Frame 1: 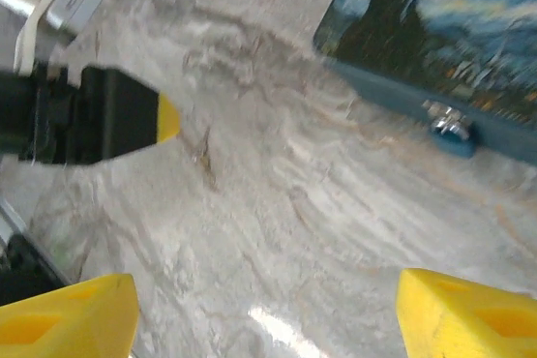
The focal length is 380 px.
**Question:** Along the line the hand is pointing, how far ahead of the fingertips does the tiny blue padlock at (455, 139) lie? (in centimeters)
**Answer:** 13.1 cm

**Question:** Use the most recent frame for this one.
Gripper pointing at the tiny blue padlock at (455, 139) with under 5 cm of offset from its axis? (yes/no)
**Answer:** no

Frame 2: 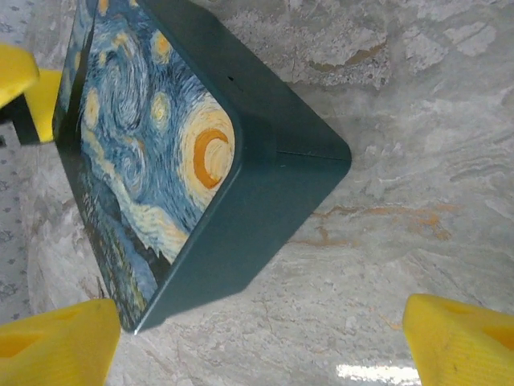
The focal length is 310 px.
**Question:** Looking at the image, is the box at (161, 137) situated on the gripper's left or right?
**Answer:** left

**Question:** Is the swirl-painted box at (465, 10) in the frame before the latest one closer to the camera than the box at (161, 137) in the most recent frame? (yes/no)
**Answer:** no

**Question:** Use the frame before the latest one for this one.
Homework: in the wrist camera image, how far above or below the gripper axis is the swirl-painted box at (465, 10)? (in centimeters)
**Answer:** up 5.1 cm

